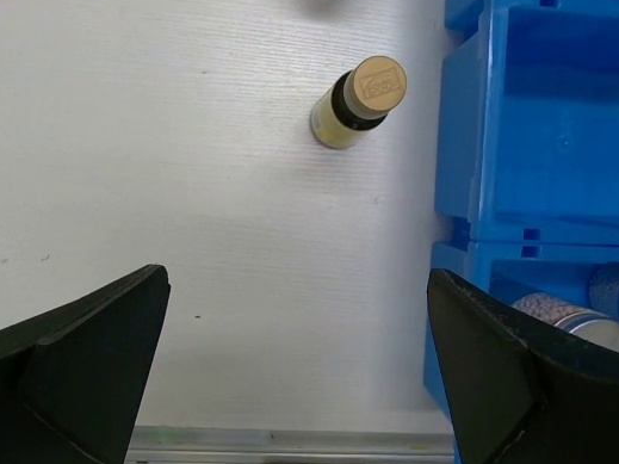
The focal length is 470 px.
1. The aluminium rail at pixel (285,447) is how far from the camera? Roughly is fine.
about 41 cm
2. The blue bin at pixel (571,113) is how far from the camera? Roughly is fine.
about 39 cm
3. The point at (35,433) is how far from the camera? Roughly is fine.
about 8 cm
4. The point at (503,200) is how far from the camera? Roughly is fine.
about 40 cm
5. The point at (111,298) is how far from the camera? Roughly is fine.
about 11 cm
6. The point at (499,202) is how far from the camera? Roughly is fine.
about 40 cm
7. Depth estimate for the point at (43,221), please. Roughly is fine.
about 37 cm
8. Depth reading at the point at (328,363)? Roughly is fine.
about 40 cm
